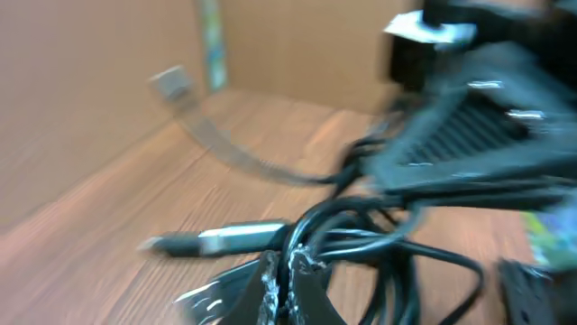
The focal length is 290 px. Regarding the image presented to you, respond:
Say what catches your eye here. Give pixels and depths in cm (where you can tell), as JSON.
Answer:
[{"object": "silver plug", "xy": [241, 236]}, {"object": "cardboard wall", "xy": [90, 81], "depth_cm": 55.3}]

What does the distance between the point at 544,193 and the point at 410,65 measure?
10.3 centimetres

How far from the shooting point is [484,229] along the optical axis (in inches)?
19.49

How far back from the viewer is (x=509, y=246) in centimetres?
46.9

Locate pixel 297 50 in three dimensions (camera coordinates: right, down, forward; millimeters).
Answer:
(23, -304, 787)

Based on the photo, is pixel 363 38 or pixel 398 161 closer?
pixel 398 161

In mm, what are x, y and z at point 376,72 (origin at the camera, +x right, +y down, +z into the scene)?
(220, -229, 740)

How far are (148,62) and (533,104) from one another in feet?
2.368

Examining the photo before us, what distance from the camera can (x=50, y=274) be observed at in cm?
41.6

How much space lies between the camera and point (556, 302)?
10.36 inches

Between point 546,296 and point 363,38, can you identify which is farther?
point 363,38

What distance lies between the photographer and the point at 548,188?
110 mm

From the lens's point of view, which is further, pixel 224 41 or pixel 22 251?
pixel 224 41

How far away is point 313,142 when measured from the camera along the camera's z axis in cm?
70.2

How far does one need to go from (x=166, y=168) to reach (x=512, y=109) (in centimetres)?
60.8

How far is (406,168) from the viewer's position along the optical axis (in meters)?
0.121

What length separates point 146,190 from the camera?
562mm

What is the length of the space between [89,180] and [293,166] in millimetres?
411
